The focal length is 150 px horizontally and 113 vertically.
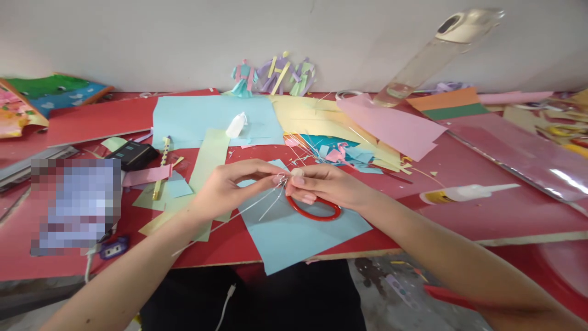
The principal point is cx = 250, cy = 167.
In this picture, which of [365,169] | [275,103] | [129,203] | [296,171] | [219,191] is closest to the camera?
[219,191]

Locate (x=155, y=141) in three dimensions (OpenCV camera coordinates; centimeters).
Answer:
(-21.2, -7.7, 33.0)

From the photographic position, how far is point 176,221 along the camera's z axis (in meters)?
0.174

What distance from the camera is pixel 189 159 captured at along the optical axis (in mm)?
306

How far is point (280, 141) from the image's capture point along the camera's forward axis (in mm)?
340

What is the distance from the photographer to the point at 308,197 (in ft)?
0.607

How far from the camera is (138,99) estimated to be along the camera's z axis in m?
0.385

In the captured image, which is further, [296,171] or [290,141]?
[290,141]

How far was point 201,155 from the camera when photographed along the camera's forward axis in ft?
1.022

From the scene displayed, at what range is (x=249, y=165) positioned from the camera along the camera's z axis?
0.169 m

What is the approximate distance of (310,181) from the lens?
6.92 inches

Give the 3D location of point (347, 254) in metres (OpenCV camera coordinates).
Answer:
(0.139, 0.167, 0.213)

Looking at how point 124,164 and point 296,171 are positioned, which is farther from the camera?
point 124,164

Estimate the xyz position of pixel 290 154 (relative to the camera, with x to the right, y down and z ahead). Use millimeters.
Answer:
(86, -36, 320)

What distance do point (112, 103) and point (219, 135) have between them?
1.021ft

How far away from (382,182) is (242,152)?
11.39 inches

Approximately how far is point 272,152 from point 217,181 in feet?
0.626

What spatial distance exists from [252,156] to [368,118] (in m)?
0.363

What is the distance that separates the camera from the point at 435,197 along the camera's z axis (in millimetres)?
249

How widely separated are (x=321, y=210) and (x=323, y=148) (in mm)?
174

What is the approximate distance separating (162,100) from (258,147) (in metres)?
0.306

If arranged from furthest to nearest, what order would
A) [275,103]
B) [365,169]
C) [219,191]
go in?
[275,103], [365,169], [219,191]

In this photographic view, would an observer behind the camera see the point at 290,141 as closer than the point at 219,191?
No
